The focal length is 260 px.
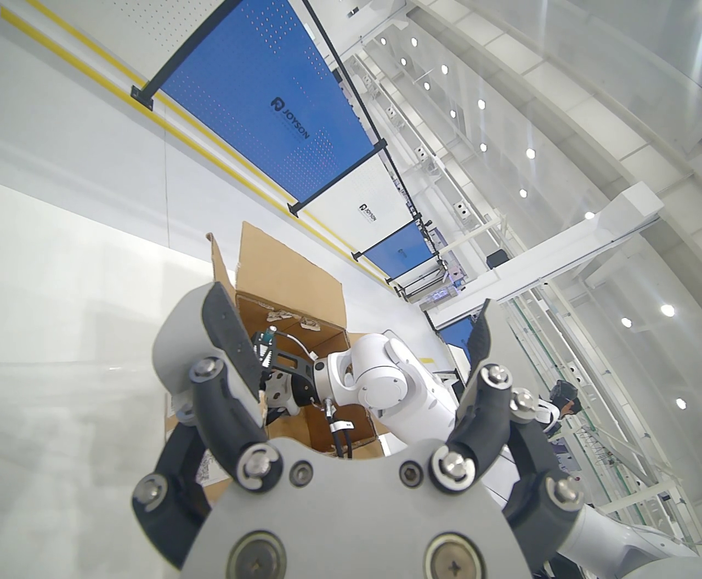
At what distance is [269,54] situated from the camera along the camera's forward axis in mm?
1614

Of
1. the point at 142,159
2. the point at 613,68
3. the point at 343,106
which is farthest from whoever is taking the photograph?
the point at 613,68

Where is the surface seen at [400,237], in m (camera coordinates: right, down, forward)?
(0.644, -0.770, 3.897)

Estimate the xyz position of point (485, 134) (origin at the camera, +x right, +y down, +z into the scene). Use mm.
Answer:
(3277, -3977, 6542)

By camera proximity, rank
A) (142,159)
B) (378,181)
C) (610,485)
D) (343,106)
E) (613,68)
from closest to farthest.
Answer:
1. (142,159)
2. (343,106)
3. (378,181)
4. (613,68)
5. (610,485)

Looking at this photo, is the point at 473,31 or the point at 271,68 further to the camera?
the point at 473,31

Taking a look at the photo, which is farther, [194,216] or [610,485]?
[610,485]

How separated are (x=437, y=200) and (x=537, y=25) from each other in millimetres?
4238

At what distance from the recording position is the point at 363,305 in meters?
3.334

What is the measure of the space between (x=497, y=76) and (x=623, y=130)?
316.2 cm

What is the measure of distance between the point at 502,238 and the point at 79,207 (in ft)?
23.657

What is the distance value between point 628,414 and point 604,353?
4.793ft

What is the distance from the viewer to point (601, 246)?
5.049 m

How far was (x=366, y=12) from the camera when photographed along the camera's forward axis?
19.772ft

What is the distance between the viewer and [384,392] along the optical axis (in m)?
0.369

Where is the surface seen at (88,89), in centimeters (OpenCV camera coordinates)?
(-141.2, -105.1, 122.3)

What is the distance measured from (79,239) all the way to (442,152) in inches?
317.94

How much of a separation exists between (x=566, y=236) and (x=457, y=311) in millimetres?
2746

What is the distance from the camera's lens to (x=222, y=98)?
175.2 centimetres

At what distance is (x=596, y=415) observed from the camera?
19.630ft

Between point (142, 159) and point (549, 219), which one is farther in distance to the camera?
point (549, 219)

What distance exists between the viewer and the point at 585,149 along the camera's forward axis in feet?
18.231

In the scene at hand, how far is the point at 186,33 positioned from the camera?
1.407m
